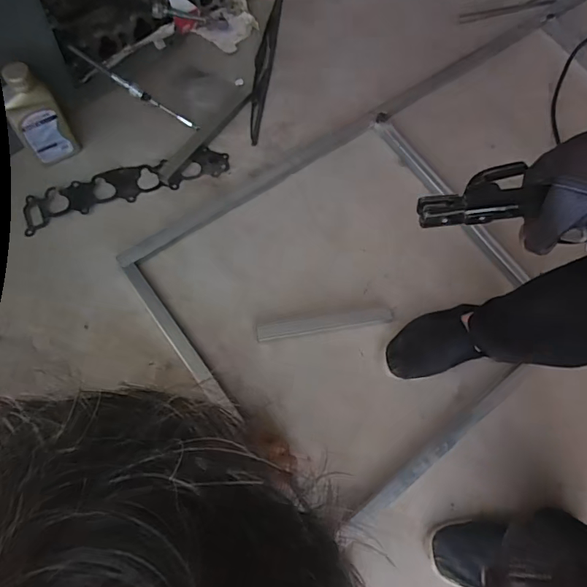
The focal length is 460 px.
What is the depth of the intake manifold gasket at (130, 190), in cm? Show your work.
Endpoints: (24, 217), (226, 153)
True size ≈ 40.3 cm
Size in the image = √((226 − 24)² + (217 − 153)²) = 212 px
Distance from the camera = focal length × true size ÷ size in the image = 460 × 40.3 ÷ 212 = 87.4 cm
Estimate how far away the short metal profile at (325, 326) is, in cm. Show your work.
Endpoints: (256, 333), (392, 311)
True size ≈ 24.3 cm
Size in the image = √((392 − 256)² + (333 − 311)²) = 138 px
Distance from the camera = focal length × true size ÷ size in the image = 460 × 24.3 ÷ 138 = 81.0 cm
